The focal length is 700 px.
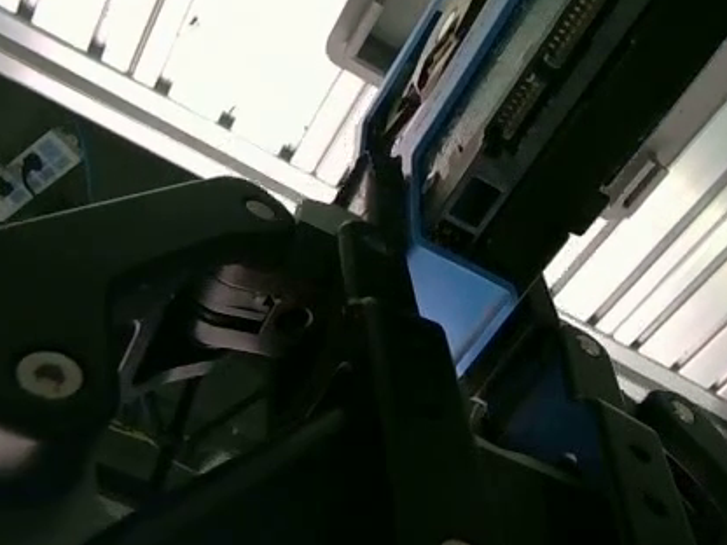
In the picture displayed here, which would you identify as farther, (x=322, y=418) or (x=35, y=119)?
(x=35, y=119)

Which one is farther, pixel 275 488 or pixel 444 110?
pixel 444 110

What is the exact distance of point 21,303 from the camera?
0.073 meters

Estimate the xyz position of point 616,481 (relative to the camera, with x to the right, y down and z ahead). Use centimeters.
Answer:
(3.2, 2.6, 8.6)

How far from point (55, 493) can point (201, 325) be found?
0.042m

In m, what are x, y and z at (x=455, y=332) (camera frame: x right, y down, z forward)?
(0.016, 0.011, 0.123)

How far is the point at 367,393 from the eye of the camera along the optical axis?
8.1cm

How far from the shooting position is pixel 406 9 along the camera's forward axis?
37.0 centimetres

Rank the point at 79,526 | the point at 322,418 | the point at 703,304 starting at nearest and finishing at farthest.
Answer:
1. the point at 79,526
2. the point at 322,418
3. the point at 703,304

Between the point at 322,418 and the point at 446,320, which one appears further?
the point at 446,320

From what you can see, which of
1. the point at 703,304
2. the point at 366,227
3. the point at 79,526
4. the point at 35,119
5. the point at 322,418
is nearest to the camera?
the point at 79,526

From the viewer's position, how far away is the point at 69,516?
0.214 feet

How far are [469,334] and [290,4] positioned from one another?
303 mm

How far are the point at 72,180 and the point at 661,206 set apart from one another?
3.809 feet

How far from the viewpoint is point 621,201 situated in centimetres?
39.6

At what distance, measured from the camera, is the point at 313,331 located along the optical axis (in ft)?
0.358

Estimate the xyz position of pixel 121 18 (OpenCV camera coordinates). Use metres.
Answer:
(-0.132, -0.139, 0.383)

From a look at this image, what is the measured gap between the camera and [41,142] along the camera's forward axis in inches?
50.62

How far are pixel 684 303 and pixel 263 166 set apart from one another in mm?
297

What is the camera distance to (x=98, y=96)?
409mm

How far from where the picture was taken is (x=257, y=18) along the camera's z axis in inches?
14.99

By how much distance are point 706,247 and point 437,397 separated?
421 mm

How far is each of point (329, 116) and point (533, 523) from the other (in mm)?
352
